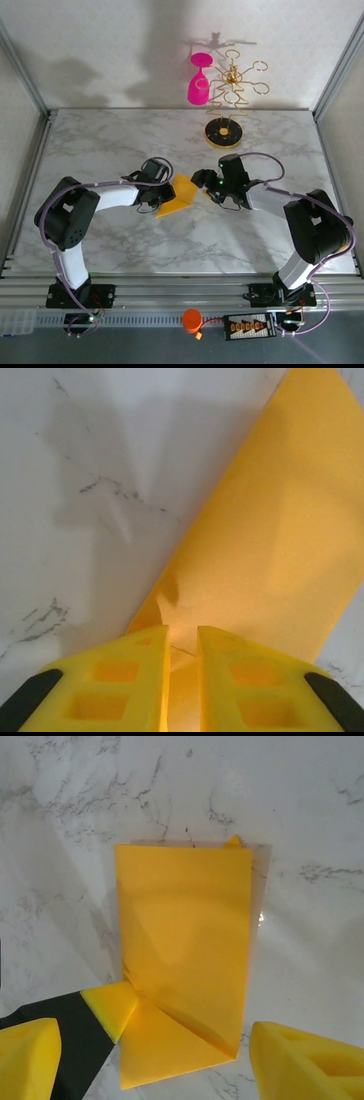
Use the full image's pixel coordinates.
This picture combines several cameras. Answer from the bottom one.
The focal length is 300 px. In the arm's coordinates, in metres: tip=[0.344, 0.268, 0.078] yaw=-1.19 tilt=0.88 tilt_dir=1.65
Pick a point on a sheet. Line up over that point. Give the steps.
Sheet: at (184, 933)
Spot straight below the gripper: (264, 982)
Offset right in the picture ≈ -0.044 m
Offset up in the picture ≈ 0.016 m
Picture right, in the arm's axes = (cos(yaw), sin(yaw)) = (cos(-1.19), sin(-1.19)) = (0.372, -0.928)
Picture up, in the arm's axes = (-sin(yaw), cos(yaw)) = (0.928, 0.372)
Move = offset right × picture right + offset up × picture up = -0.044 × (0.372, -0.928) + 0.016 × (0.928, 0.372) = (-0.002, 0.047) m
Goal = tip + move = (0.344, 0.268) + (-0.002, 0.047) = (0.342, 0.315) m
Distance to move = √((-0.002)² + 0.047²) = 0.047 m
Lined up before the move (within 0.02 m)? 0.047 ≥ 0.02, so no
